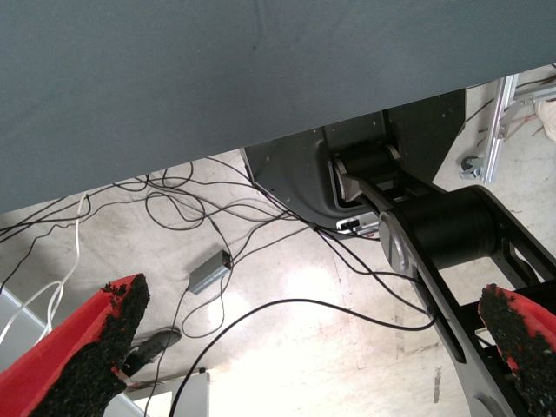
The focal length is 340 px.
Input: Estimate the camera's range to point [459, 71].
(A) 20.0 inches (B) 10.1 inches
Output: B
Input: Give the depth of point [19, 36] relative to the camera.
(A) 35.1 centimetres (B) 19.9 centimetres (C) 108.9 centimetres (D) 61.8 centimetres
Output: B
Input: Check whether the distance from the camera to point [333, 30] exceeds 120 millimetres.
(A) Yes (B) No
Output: A
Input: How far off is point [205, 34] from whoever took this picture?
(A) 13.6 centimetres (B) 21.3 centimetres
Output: B
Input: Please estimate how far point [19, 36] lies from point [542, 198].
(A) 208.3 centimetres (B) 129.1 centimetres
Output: A
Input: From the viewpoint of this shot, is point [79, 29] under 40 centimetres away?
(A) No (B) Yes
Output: B
